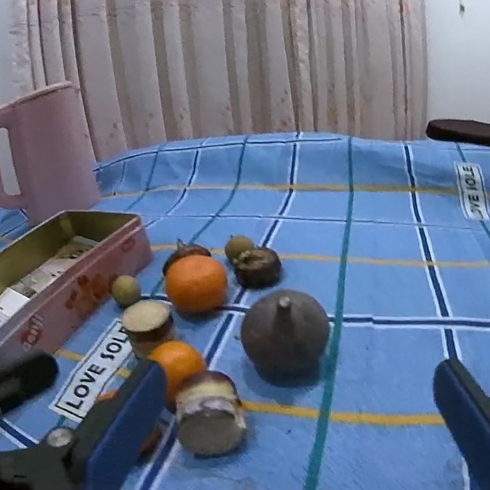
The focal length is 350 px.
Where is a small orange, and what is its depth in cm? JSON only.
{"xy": [195, 281], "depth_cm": 24.3}
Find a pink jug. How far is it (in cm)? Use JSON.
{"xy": [45, 122], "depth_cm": 39.5}
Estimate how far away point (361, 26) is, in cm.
169.0
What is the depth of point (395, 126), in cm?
216.9
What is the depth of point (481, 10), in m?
1.718
